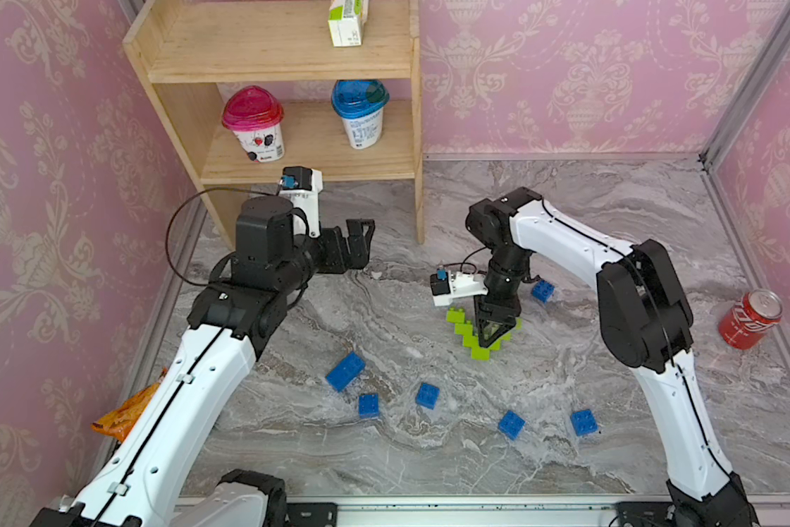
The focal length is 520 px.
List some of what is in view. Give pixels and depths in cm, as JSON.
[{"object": "blue lid yogurt cup", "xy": [362, 102], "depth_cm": 87.8}, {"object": "blue large lego", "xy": [351, 365], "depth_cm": 90.0}, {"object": "pink lid yogurt cup", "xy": [254, 113], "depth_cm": 84.7}, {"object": "blue small lego", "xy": [428, 395], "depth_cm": 86.3}, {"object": "blue small lego", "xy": [511, 423], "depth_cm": 83.4}, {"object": "blue small lego", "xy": [368, 404], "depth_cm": 85.5}]
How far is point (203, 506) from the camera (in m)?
0.574
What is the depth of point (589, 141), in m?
1.232
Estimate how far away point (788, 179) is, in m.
1.008
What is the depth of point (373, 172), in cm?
92.0
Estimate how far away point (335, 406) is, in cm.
87.2
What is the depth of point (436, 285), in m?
0.851
